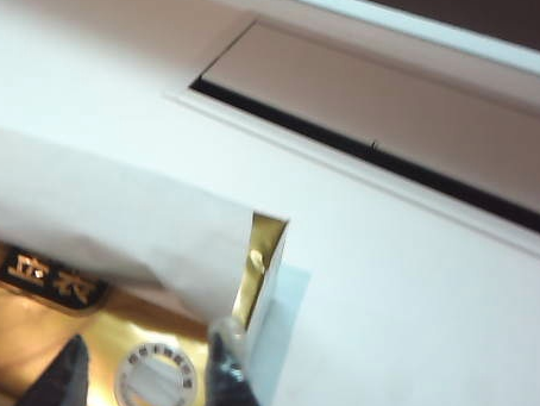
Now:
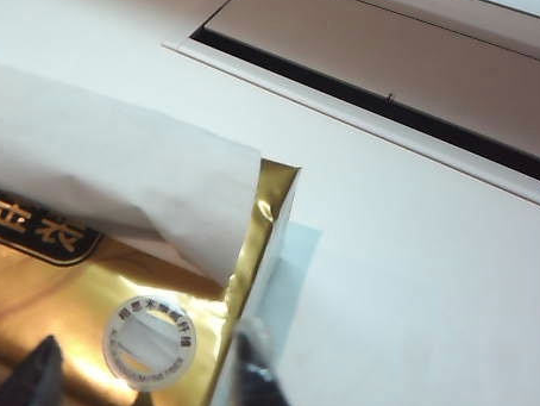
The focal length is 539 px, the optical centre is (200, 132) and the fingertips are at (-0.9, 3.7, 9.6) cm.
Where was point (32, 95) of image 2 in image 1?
[51, 163]
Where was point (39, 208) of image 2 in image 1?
[56, 263]
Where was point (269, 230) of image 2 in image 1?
[261, 280]
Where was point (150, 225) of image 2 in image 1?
[155, 279]
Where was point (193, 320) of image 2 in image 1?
[194, 364]
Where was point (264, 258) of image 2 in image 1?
[257, 305]
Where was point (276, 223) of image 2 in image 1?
[268, 271]
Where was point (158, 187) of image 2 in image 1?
[162, 245]
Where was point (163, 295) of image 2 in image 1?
[167, 341]
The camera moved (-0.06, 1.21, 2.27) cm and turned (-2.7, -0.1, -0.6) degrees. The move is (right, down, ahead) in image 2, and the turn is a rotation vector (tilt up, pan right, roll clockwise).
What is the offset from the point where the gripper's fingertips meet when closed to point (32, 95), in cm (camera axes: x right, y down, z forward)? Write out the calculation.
Match in image 1: (51, 163)
Lens distortion: small
Without the rotation = (51, 163) rotated by (2.7, 0.1, 0.6) degrees = (52, 136)
Parallax in y = 136 - 95 = 41 px
Pixels from centre = 136 - 132 = 4 px
Depth = (focal length * move down - pixels from centre * move ahead) / parallax = (539 * 1.21 - 4 * 2.27) / 41 = (652.19 - 9.08) / 41 = 643.11 / 41 = 15.7 cm
Right of the camera = (x - centre x) * depth / focal length = (32 - 200) * 15.7 / 539 = -4.9 cm
Down from the camera = (y - centre y) * depth / focal length = (95 - 132) * 15.7 / 539 = -1.1 cm
Offset = (right, down, depth) - fingertips = (-4.9, -1.1, 15.7) - (-0.9, 3.7, 9.6) = (-4.0, -4.8, 6.1) cm
Is that point where the fingertips would close? no
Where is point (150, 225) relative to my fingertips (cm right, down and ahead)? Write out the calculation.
Match in image 1: (155, 279)
Lens distortion: small
Without the rotation = (155, 279) rotated by (2.7, 0.1, 0.6) degrees = (155, 252)
Parallax in y = 252 - 225 = 27 px
Pixels from centre = 252 - 132 = 120 px
Depth = (focal length * move down - pixels from centre * move ahead) / parallax = (539 * 1.21 - 120 * 2.27) / 27 = (652.19 - 272.4) / 27 = 379.79 / 27 = 14.1 cm
Right of the camera = (x - centre x) * depth / focal length = (150 - 200) * 14.1 / 539 = -1.3 cm
Down from the camera = (y - centre y) * depth / focal length = (225 - 132) * 14.1 / 539 = 2.4 cm
Offset = (right, down, depth) - fingertips = (-1.3, 2.4, 14.1) - (-0.9, 3.7, 9.6) = (-0.4, -1.3, 4.5) cm
Is that point where the fingertips would close? no
